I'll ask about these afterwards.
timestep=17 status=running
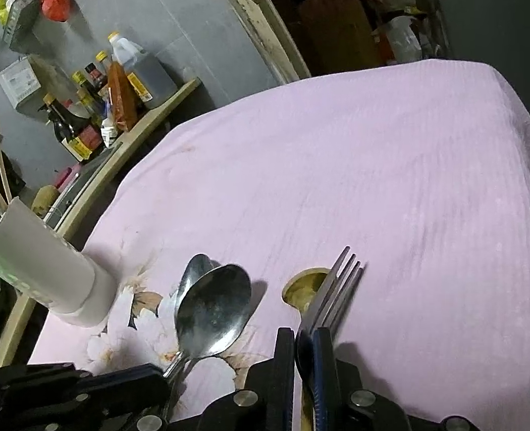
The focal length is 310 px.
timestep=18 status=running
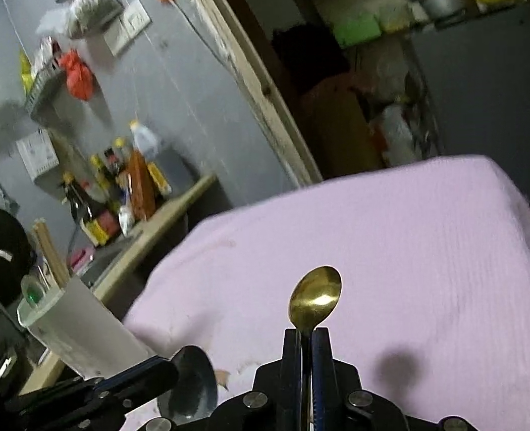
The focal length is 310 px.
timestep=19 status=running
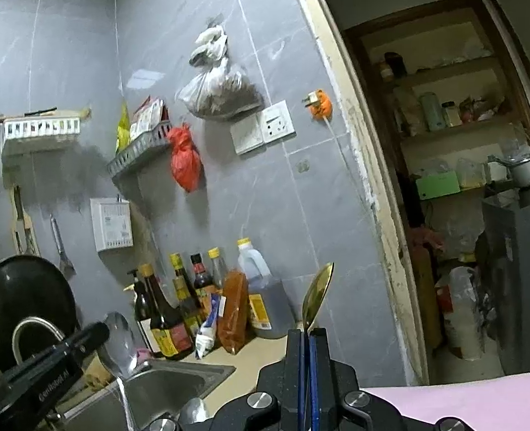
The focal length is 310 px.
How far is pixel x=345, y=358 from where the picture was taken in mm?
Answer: 723
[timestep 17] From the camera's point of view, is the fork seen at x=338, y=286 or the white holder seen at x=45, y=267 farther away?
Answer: white holder
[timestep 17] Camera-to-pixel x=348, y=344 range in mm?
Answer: 121
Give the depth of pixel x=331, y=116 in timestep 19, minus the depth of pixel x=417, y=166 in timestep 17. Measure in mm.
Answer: 495
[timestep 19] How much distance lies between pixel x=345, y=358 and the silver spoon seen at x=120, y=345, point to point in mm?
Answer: 651
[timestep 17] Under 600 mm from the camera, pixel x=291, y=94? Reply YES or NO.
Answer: YES
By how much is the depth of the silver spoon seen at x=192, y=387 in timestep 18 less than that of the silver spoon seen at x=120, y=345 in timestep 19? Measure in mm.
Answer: 67
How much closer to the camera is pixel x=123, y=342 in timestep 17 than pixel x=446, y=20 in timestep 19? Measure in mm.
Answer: 1255
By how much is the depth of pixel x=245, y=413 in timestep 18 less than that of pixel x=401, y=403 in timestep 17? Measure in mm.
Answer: 23
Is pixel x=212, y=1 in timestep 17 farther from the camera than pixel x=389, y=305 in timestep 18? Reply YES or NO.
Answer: YES
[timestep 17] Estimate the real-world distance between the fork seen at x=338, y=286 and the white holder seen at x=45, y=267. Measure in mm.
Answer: 230
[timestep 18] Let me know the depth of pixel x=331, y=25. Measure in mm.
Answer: 1567
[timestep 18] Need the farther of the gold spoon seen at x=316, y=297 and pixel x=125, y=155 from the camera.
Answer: pixel x=125, y=155
